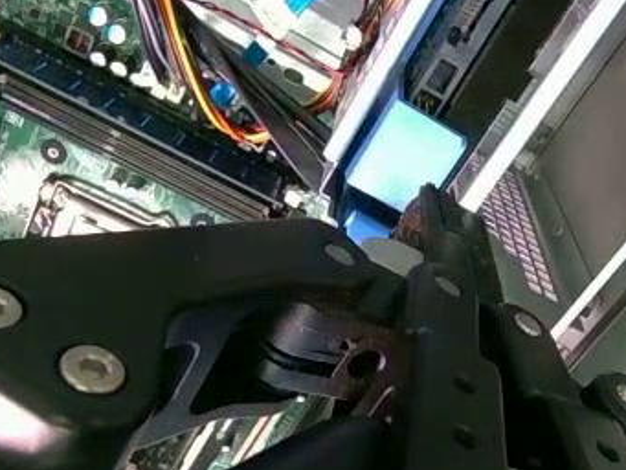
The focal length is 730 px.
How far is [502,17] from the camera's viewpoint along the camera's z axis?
17.5cm

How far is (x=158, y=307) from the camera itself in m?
0.088

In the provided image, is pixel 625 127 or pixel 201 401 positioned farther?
pixel 625 127

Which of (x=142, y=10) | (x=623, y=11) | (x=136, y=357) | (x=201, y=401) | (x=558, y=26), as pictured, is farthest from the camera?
(x=623, y=11)

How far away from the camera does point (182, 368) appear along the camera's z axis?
100mm

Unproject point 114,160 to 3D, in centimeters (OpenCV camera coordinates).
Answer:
(-9.0, -3.3, 34.6)

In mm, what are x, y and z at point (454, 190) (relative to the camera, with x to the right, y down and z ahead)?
(38, -12, 195)

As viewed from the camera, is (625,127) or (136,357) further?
(625,127)

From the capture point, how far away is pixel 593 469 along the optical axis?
0.087 meters

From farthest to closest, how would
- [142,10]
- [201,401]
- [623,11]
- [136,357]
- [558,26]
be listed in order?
[623,11], [142,10], [558,26], [201,401], [136,357]

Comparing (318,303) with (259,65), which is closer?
(318,303)

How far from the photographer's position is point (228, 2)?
1.075 feet

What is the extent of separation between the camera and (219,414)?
0.110 m

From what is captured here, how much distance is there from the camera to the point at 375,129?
19.0 centimetres

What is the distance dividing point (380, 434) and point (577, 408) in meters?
0.033

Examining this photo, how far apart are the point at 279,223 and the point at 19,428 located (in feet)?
0.185

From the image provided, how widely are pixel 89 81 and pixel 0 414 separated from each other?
0.896ft

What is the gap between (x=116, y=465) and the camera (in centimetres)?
7.5

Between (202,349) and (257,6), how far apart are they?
7.95 inches

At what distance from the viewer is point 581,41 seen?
0.173 metres

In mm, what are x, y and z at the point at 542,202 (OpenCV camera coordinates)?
(98, -14, 304)

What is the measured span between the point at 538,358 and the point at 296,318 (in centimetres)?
4.2

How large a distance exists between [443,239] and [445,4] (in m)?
0.072
